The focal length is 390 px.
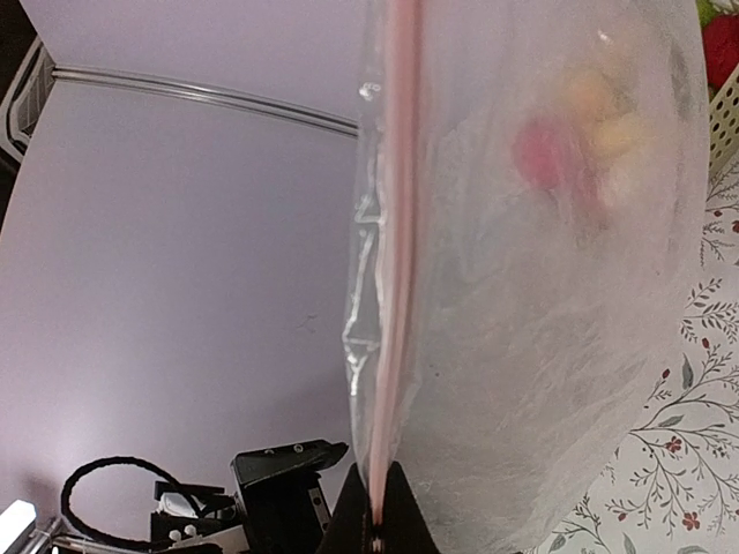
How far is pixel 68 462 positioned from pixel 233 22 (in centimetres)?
90.3

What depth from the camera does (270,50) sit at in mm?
631

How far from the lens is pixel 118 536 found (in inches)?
22.98

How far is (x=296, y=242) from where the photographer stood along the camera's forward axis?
0.81 meters

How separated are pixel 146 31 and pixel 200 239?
1.438ft

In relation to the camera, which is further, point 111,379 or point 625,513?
point 111,379

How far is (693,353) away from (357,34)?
2.107 ft

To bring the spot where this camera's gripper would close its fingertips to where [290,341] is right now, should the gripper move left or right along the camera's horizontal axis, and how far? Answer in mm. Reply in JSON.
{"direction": "left", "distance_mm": 166}

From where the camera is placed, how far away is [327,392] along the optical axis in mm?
791

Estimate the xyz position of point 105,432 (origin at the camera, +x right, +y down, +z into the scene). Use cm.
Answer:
(-53.0, 31.3, 61.9)

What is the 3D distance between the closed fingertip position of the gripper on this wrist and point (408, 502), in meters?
0.02

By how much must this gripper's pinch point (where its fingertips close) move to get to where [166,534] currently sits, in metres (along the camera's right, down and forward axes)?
(-0.147, 0.132, 0.118)

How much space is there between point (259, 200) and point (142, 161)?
275mm

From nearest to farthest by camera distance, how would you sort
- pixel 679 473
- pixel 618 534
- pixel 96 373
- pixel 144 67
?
pixel 679 473 → pixel 618 534 → pixel 96 373 → pixel 144 67

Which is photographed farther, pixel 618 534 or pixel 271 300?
pixel 271 300

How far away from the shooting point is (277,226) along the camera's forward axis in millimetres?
801

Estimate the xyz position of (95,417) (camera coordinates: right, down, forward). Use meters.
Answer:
(-0.550, 0.282, 0.615)

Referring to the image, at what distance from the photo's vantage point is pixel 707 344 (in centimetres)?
24.9

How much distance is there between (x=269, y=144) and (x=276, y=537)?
779 mm

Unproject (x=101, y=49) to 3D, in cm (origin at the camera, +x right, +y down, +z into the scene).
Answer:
(-57.6, -48.2, 60.3)

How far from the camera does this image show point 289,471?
0.21m

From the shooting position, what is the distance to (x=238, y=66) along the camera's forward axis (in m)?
0.68

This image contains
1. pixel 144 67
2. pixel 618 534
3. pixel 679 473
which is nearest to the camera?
pixel 679 473

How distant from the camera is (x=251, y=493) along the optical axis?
213 millimetres

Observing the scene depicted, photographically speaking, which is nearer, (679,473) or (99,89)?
(679,473)

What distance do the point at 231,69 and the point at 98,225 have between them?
0.42 m

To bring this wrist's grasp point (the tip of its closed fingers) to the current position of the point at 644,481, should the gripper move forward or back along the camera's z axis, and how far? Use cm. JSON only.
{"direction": "forward", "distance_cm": 17.7}
